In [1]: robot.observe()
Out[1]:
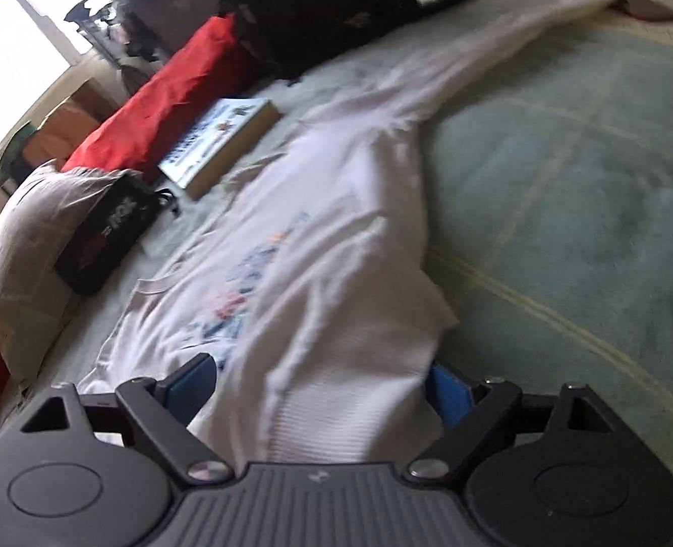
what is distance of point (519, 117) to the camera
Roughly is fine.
Around 0.25 m.
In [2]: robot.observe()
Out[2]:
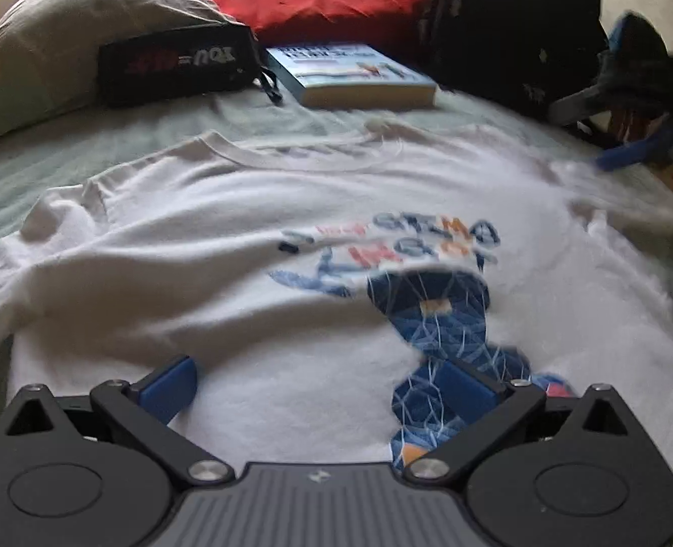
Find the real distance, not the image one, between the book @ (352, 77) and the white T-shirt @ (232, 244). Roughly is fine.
Around 0.34 m.
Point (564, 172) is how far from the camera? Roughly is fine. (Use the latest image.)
Around 0.35 m.
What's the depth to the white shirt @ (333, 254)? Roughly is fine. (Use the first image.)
Around 0.17 m.
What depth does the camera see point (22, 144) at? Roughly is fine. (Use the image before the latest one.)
Around 1.20 m.
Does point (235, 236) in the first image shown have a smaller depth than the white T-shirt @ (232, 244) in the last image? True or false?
False.
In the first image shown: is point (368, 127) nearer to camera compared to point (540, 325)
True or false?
False.
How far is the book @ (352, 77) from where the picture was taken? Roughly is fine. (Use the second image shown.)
Around 0.43 m.
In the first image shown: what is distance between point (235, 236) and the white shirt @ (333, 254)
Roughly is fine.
Around 0.20 m.
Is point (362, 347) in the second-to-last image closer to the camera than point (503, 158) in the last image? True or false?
True.
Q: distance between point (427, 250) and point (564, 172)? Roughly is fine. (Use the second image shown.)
Around 0.26 m.
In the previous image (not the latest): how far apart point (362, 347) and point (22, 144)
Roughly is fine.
Around 1.89 m.
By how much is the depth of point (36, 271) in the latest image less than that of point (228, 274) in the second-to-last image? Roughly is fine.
0.18 m.
